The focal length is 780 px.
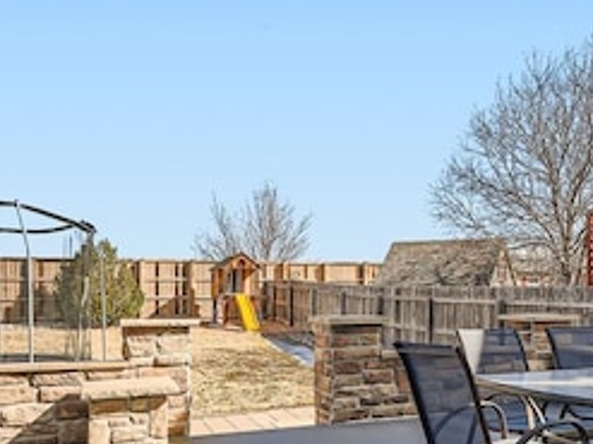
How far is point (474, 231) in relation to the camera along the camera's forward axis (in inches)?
614

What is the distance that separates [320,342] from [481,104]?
1034 centimetres

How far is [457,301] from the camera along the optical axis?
966 cm

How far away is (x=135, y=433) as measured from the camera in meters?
5.24

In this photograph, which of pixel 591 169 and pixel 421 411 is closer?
pixel 421 411

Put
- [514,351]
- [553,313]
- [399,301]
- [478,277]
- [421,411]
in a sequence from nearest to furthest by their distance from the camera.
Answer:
1. [421,411]
2. [514,351]
3. [553,313]
4. [399,301]
5. [478,277]

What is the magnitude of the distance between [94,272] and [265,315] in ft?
47.6

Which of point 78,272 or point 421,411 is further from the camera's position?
point 78,272

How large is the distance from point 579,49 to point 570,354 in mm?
11698

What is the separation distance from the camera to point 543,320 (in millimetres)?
6763

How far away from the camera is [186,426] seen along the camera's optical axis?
6.07 m

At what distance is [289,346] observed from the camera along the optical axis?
52.3 ft

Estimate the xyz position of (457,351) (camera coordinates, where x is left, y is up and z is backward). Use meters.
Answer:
(-0.67, -0.53, -3.12)

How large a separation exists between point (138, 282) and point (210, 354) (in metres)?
6.45

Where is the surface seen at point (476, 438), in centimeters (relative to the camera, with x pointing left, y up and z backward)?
(-77, -92, -320)

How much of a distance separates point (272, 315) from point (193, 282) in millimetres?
2455

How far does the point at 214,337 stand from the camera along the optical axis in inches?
669

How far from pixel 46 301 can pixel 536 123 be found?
391 inches

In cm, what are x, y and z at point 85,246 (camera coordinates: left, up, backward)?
(205, -25, -783)

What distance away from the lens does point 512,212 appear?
48.9ft

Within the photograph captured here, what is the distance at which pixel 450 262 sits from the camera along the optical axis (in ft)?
51.1

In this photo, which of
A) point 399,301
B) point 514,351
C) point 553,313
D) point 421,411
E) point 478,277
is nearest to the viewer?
point 421,411
